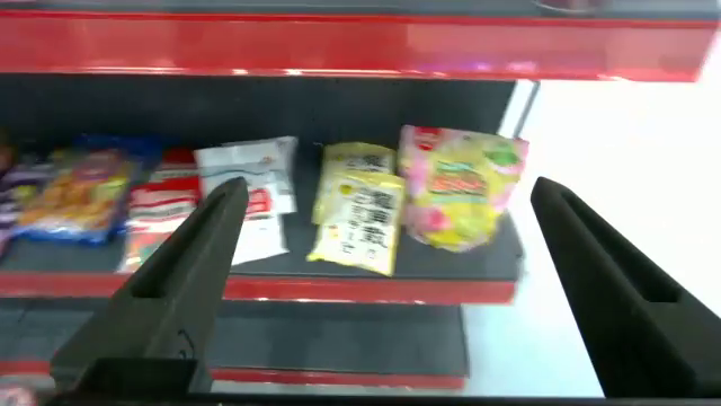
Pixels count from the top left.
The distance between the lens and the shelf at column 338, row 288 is 0.600 metres.
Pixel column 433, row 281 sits 0.595 metres from the camera.
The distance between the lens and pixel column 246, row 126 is 0.736 metres.
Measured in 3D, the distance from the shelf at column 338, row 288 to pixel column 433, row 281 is 0.153 metres.
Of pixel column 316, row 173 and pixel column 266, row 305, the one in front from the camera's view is pixel column 316, row 173.
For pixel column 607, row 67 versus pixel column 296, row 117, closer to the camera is pixel column 607, row 67.
